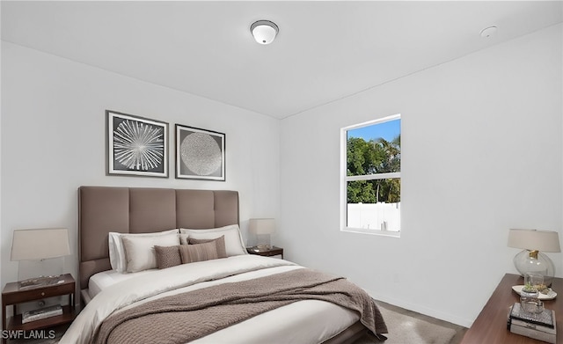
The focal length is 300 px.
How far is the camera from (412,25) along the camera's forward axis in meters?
2.37

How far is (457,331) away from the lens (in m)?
2.69

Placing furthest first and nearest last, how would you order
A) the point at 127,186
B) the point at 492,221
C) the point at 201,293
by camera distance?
the point at 127,186 → the point at 492,221 → the point at 201,293

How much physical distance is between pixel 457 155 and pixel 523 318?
1.82m

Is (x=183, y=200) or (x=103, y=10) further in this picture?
(x=183, y=200)

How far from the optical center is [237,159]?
441 cm

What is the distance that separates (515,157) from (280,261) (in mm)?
2364

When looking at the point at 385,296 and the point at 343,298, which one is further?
the point at 385,296

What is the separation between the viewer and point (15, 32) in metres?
2.50

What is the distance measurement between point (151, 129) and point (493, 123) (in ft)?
11.7

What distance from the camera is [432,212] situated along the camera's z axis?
3082 mm

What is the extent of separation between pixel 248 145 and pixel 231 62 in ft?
5.57

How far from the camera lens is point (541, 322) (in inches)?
53.4

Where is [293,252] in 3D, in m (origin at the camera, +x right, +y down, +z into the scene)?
(0.18, 1.24, 4.61)

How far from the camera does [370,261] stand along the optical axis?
11.8ft

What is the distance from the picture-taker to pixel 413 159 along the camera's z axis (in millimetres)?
3275

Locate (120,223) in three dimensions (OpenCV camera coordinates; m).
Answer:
(-1.69, 0.54, 3.13)

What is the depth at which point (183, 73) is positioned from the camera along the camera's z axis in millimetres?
3295

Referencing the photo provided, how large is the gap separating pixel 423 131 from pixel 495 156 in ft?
2.36

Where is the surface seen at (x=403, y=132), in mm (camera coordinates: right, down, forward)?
(1381, -449, 3367)

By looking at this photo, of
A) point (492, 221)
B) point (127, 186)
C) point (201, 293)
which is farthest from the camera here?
point (127, 186)

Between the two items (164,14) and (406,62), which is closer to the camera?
(164,14)

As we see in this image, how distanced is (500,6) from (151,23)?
2610 mm
